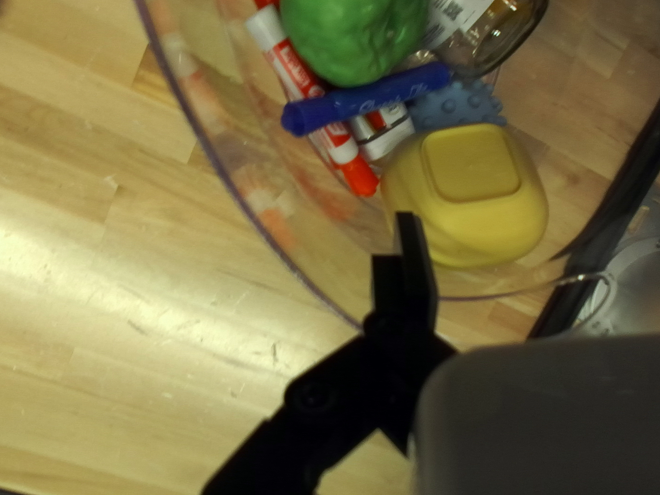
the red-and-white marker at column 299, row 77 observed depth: 24.8 cm
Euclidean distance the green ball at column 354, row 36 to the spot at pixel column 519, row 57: 22.1 cm
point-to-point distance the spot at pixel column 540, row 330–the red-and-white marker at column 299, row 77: 32.8 cm
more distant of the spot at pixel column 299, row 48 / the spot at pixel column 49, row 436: the spot at pixel column 49, row 436
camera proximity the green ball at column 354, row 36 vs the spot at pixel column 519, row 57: the green ball at column 354, row 36
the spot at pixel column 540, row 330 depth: 44.1 cm
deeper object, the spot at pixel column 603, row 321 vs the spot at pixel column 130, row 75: the spot at pixel column 603, row 321
